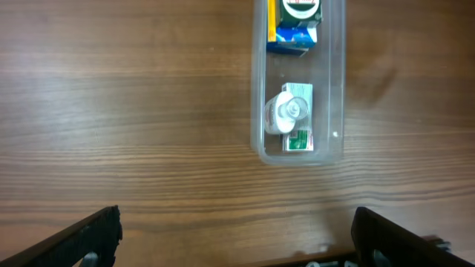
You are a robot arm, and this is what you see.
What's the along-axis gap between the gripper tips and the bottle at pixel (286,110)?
Approx. 23.3 cm.
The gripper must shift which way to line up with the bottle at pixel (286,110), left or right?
Should be right.
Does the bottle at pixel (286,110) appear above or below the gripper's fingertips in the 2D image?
In the 2D image, the bottle at pixel (286,110) is above the gripper's fingertips.
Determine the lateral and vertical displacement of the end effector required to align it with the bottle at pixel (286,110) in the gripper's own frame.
Shift 6.4 cm right and 4.1 cm down.
